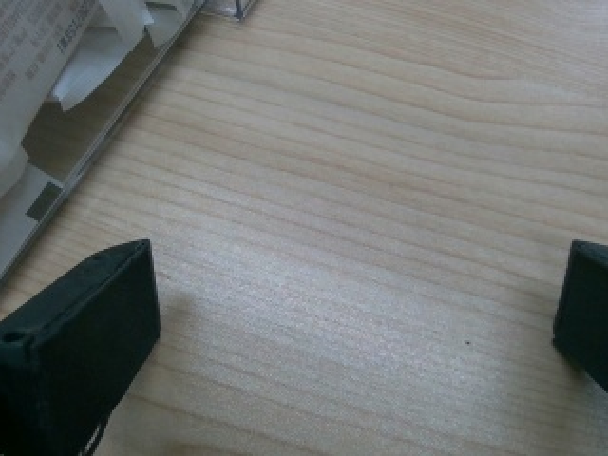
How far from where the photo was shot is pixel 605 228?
4.04 inches

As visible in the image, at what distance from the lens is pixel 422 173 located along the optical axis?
0.112 metres

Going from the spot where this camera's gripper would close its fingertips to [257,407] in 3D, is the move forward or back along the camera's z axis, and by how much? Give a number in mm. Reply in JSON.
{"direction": "back", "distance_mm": 23}

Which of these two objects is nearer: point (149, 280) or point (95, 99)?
point (149, 280)

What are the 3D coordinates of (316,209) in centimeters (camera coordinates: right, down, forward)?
(0.3, -0.5, 10.8)

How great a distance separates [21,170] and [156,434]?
0.066 meters

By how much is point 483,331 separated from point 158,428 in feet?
0.244

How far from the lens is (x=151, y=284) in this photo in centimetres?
8.0

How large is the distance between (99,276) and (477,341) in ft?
0.258

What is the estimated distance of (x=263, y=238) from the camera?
10.6 cm

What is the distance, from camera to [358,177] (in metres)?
0.112

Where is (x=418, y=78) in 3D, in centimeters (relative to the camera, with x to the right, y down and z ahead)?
(3.6, -4.6, 12.7)

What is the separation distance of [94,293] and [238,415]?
0.043 meters

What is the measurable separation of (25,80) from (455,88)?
0.368 ft

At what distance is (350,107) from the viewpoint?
0.123 m

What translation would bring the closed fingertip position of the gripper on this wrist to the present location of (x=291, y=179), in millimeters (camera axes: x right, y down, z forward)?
(-16, -20, 1)

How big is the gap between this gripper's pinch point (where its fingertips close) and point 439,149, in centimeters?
3.8

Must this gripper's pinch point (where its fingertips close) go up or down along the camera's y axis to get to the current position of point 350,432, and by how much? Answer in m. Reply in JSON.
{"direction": "down", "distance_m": 0.036}

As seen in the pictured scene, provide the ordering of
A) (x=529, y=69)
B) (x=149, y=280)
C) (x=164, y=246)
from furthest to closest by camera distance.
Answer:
(x=529, y=69) → (x=164, y=246) → (x=149, y=280)

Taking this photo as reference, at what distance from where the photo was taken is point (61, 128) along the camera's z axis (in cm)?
11.9

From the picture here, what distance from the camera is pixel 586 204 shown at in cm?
10.6

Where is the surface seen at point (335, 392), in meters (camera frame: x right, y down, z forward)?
(0.007, 0.036, 0.089)

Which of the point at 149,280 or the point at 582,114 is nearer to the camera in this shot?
the point at 149,280

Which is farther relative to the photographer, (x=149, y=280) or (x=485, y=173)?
(x=485, y=173)

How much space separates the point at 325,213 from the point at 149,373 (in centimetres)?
5.6

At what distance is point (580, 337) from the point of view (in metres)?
0.074

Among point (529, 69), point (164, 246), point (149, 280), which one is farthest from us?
point (529, 69)
